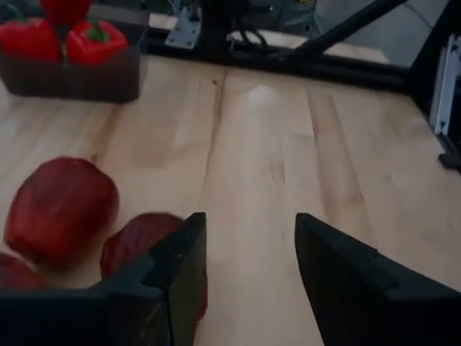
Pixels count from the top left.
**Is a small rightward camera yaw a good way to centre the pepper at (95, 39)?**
No.

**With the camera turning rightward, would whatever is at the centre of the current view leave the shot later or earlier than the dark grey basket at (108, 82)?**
Later.

